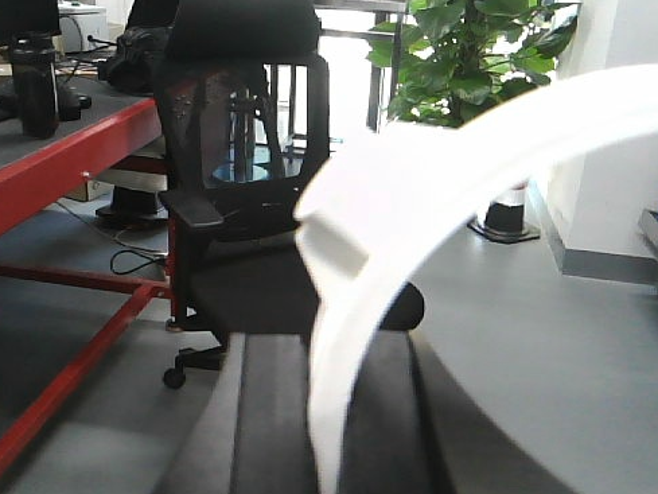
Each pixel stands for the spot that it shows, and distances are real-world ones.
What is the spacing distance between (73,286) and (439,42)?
5.289 ft

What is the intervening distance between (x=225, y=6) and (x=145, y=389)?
1038 mm

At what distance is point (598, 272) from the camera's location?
8.261 ft

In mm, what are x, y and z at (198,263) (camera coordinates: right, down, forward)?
(-307, 38, 1585)

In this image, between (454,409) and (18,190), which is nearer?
(454,409)

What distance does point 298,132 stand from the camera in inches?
72.31

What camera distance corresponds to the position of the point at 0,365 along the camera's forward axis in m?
1.932

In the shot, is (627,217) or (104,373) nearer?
(104,373)

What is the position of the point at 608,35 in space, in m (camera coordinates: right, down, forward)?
(0.925, -0.700, 2.201)

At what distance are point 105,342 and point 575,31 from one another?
2113 mm

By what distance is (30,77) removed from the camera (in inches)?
51.41

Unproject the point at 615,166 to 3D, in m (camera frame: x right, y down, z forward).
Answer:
(0.991, -0.281, 2.330)

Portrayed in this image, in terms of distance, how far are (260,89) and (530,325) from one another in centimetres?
118.4

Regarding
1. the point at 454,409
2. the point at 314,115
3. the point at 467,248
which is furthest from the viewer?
the point at 467,248

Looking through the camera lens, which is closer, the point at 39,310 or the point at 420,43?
the point at 39,310

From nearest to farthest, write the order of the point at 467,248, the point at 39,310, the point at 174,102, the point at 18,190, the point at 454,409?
the point at 454,409, the point at 18,190, the point at 174,102, the point at 39,310, the point at 467,248

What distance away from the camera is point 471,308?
2.320m

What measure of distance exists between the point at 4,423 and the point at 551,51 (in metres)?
2.375

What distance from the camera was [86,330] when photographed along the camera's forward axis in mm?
2102

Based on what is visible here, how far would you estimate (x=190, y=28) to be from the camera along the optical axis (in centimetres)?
152.9

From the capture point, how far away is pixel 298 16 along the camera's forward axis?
1637 millimetres

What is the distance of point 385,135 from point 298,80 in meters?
1.757

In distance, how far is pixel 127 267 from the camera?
244.3 cm
